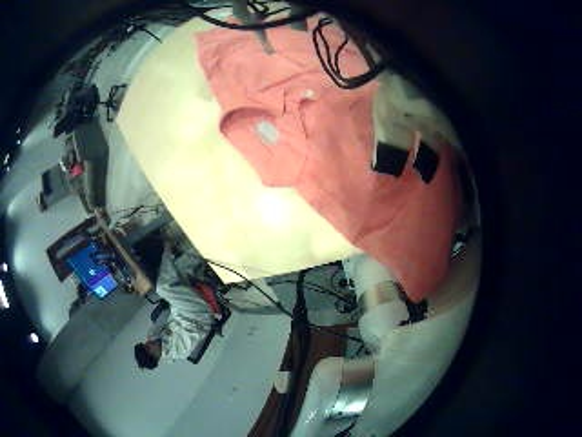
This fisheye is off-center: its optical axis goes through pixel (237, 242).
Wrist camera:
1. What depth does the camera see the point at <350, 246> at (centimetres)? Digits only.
22.6
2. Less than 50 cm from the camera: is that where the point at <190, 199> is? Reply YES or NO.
YES
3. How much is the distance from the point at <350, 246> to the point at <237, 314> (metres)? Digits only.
2.123
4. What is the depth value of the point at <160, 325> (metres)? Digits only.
1.159
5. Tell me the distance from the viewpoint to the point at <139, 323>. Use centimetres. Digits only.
157.0
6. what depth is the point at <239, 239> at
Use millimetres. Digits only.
340
